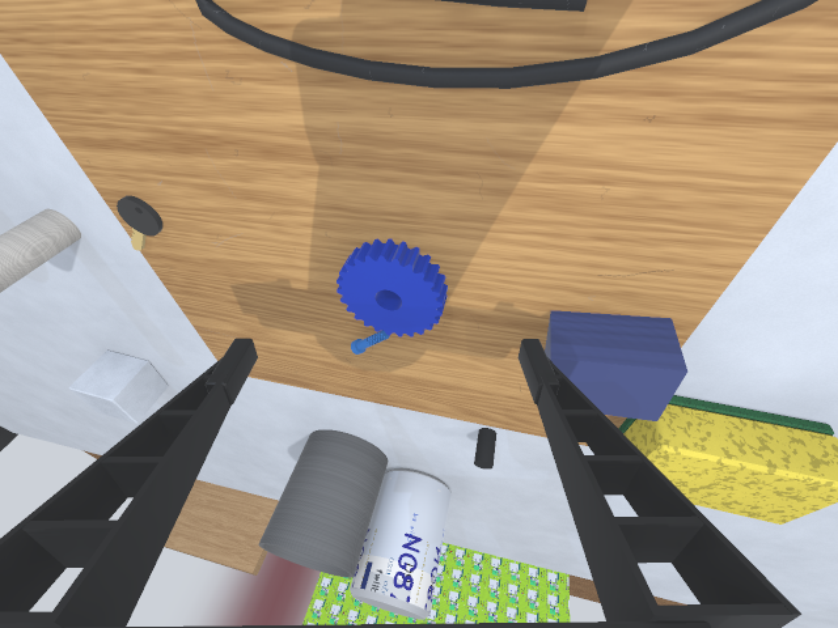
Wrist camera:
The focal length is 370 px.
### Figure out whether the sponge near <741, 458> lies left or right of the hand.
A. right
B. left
A

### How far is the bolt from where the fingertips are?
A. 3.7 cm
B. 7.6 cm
B

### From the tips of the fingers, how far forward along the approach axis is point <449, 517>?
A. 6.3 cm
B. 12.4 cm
B

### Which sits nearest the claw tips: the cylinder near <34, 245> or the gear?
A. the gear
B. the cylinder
A

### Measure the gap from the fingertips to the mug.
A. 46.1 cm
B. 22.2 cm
B

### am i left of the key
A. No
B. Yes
A

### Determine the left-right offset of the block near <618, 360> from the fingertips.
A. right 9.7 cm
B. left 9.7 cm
A

